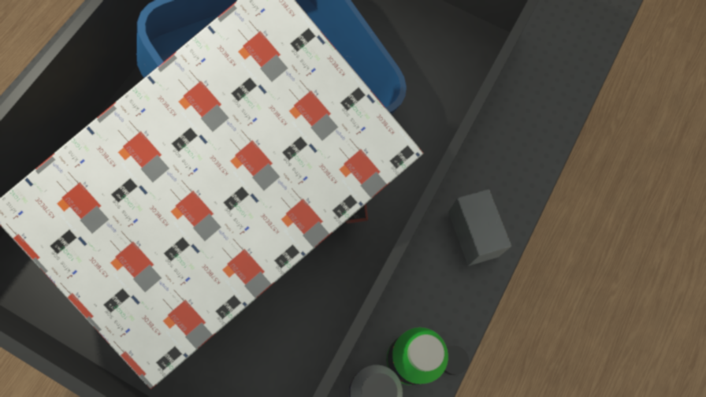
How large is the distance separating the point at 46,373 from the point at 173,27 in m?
0.364

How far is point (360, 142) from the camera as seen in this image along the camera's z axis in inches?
19.19

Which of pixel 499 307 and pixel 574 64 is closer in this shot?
pixel 574 64

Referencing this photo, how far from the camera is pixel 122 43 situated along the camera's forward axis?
0.649m

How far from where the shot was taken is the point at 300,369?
0.588 m

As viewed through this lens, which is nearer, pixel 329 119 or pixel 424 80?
pixel 329 119

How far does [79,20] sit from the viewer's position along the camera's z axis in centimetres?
57.7

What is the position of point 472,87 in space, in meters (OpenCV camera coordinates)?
(0.146, -0.136, 0.703)

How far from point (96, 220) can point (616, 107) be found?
1.313m

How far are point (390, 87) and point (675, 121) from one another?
1.075 meters

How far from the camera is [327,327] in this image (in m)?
0.603

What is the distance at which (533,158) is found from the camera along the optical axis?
26.70 inches

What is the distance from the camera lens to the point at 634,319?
49.48 inches

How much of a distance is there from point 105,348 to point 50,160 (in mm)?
220

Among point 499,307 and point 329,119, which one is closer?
point 329,119

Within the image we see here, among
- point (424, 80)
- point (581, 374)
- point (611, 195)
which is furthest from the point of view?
point (611, 195)

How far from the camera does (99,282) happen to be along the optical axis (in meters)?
0.473

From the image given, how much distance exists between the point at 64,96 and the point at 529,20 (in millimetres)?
565

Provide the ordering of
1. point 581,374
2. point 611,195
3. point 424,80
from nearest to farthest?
point 424,80, point 581,374, point 611,195

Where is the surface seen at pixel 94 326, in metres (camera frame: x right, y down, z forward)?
(-0.213, 0.106, 0.474)

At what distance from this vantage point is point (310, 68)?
48.3 centimetres

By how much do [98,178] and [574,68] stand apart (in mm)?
567

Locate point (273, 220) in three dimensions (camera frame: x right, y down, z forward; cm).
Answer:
(-6.7, 1.9, 48.3)
